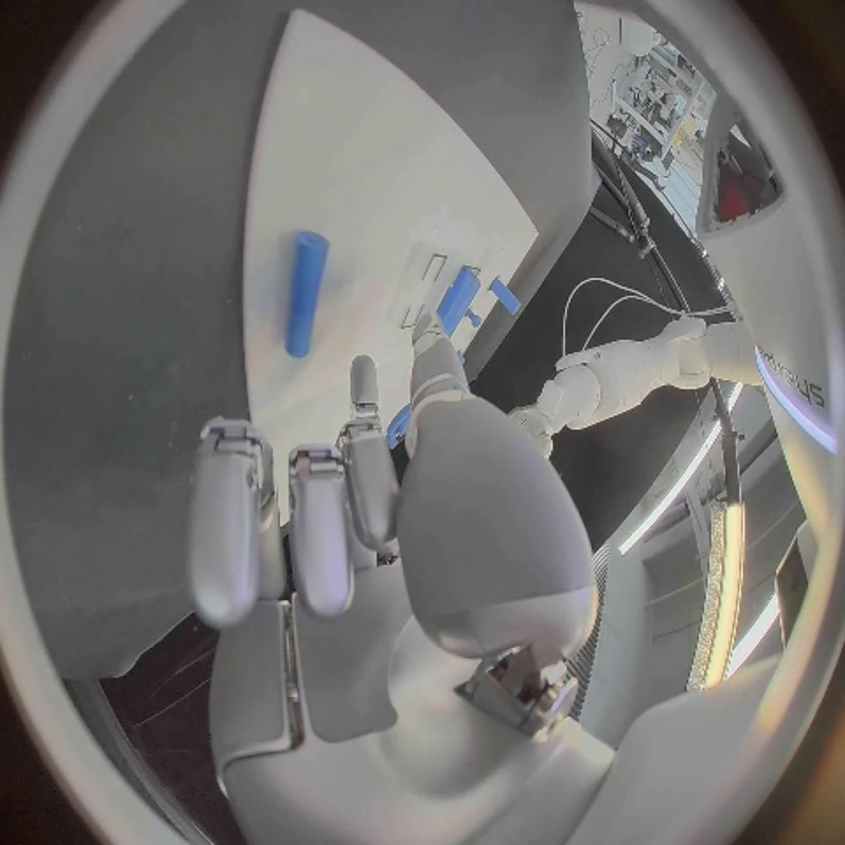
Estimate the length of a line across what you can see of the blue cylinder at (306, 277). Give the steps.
True span ≈ 4.9 cm
Edge pixels: (296, 356), (313, 233)
Span in the image = √((313 − 296)² + (356 − 233)²) = 124 px
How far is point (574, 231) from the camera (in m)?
0.51
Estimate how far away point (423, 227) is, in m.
0.14
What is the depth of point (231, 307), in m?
0.08
